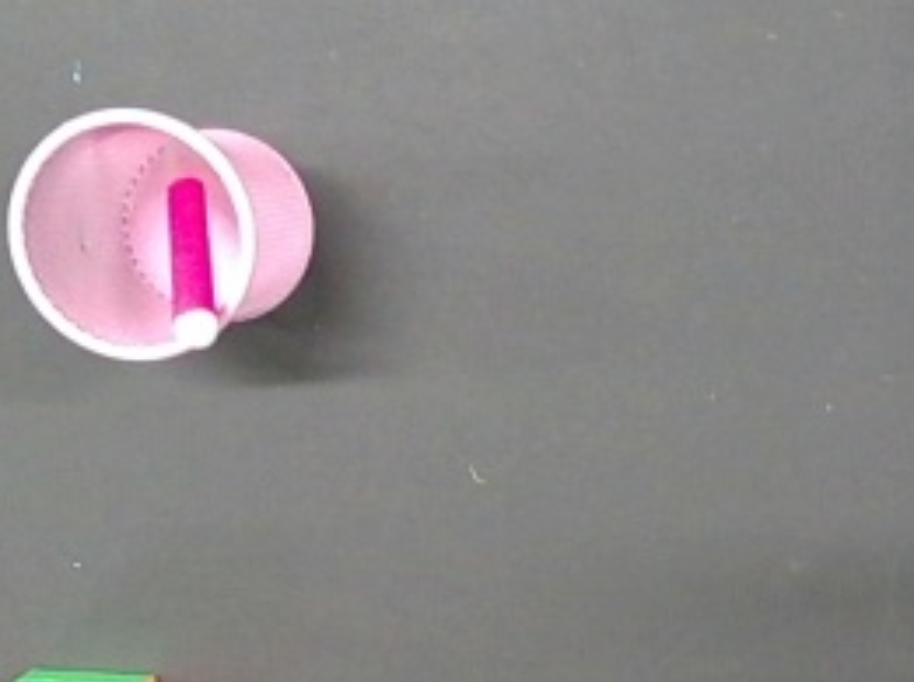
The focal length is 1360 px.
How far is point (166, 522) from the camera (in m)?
0.61
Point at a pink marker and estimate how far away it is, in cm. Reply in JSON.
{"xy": [187, 201], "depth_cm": 53.7}
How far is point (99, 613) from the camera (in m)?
0.62
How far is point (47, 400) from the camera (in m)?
0.60
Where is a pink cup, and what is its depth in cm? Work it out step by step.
Location: (89, 218)
Edges: (13, 204), (298, 276)
Apparent span = √((298 − 13)² + (276 − 204)²) = 294 px
Actual span ≈ 11.1 cm
Depth = focal length × actual span ÷ apparent span = 1360 × 11.1 ÷ 294 = 51.3 cm
